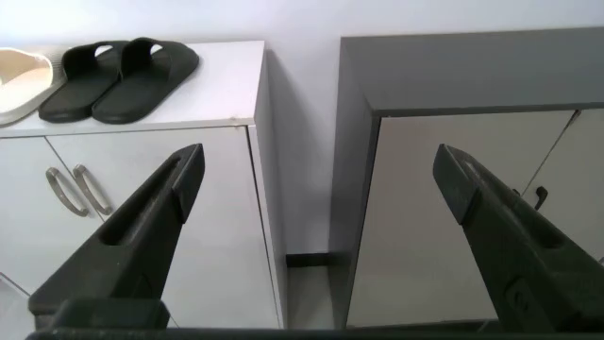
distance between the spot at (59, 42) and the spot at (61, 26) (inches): 1.1
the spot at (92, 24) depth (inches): 20.2
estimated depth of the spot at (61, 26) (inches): 20.2
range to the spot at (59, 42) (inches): 20.7
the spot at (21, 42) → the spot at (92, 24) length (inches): 5.0
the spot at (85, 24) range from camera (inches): 20.2
